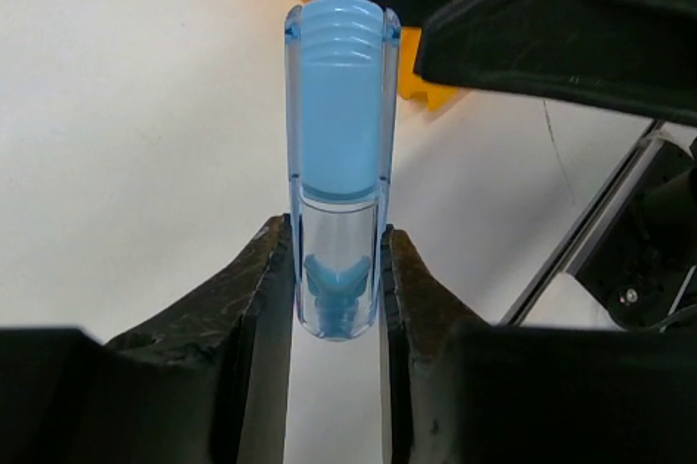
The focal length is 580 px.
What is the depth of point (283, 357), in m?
0.12
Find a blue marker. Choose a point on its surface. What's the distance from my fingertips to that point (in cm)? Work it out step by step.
Where the fingertips would meet: at (338, 237), depth: about 14.9 cm
Blue marker: at (341, 39), depth: about 12.7 cm
Forward = object depth - fingertip depth = 12.7 - 14.9 = -2.2 cm
Right of the fingertips: about 0.1 cm
Down from the fingertips: about -4.6 cm
Straight-line distance = sqrt(forward^2 + right^2 + down^2) = sqrt((-2.2)^2 + 0.1^2 + (-4.6)^2) = 5.1 cm
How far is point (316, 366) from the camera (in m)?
0.33
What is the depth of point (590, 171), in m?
0.49
